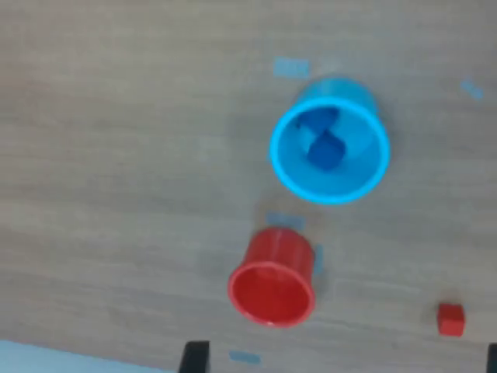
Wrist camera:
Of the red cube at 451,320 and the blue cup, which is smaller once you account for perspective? The red cube.
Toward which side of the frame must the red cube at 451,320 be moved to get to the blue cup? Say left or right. Left.
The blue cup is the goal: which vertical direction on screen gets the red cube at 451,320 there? Up.
